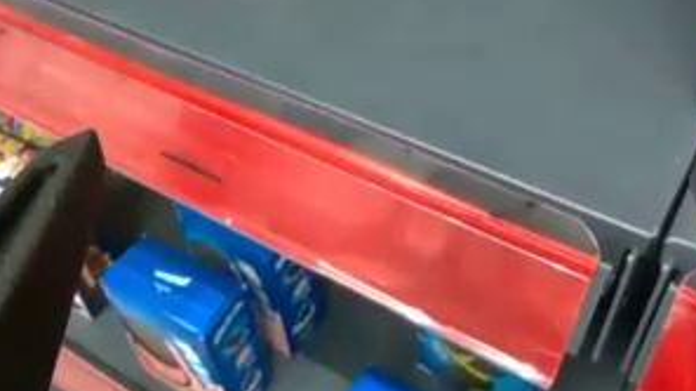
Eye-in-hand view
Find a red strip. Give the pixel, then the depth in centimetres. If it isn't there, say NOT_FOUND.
<304, 147>, 22.5 cm
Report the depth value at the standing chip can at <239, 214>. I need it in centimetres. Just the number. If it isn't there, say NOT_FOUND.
NOT_FOUND
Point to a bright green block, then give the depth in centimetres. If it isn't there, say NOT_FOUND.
NOT_FOUND
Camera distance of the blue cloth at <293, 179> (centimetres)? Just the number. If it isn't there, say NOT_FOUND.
NOT_FOUND
